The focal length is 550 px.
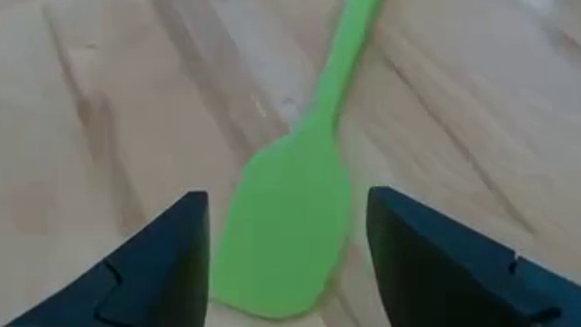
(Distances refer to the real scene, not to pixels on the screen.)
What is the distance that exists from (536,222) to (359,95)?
72mm

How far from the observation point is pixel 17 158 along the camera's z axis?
0.653ft

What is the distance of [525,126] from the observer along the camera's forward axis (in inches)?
7.82

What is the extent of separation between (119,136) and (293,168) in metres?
0.068

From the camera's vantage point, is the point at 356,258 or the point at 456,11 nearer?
the point at 356,258

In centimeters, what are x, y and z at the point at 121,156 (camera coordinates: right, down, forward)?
(-6.3, -0.3, 19.8)

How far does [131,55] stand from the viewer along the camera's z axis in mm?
225

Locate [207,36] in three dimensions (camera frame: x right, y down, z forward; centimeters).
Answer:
(-3.6, -5.4, 22.9)

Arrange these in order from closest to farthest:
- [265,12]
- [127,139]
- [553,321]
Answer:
[553,321], [127,139], [265,12]

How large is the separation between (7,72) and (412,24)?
0.567 feet

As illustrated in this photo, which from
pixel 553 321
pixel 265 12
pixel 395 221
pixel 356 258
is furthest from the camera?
pixel 265 12

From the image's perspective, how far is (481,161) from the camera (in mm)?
192

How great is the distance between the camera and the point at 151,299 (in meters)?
0.065

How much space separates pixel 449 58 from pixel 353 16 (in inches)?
1.65

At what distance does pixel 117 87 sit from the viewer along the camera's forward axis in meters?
0.215

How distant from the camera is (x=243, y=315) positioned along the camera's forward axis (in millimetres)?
165

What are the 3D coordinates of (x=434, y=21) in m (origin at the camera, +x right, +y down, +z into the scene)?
(0.059, -0.059, 0.228)

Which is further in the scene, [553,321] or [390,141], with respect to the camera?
[390,141]

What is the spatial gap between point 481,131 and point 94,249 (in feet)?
0.455

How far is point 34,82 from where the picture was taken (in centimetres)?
21.9

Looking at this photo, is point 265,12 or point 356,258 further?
point 265,12

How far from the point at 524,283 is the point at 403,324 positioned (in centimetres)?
2.7

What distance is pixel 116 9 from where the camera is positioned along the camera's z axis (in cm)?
24.1
